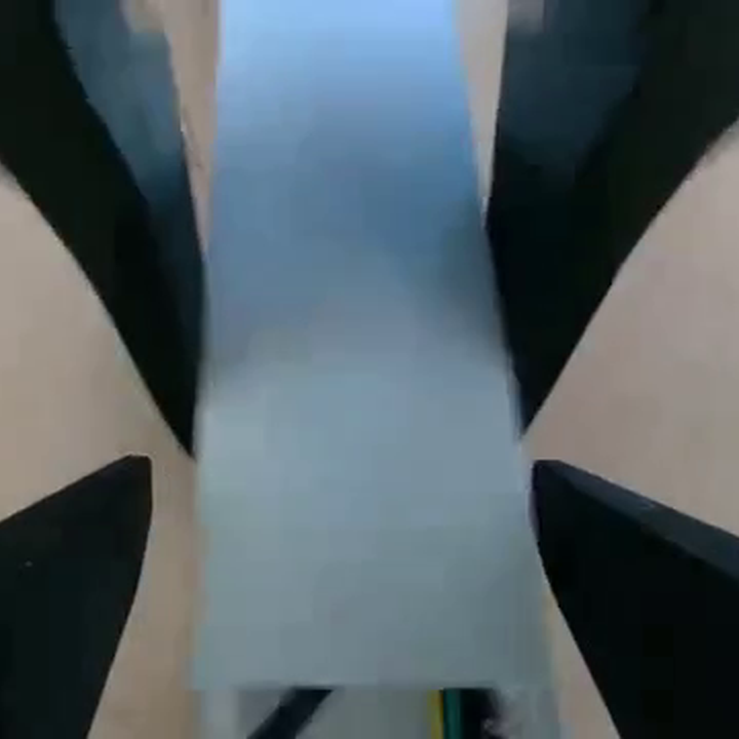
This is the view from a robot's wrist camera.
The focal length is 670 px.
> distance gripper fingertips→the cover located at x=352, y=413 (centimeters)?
Around 1.3 centimeters to the cover located at x=352, y=413.
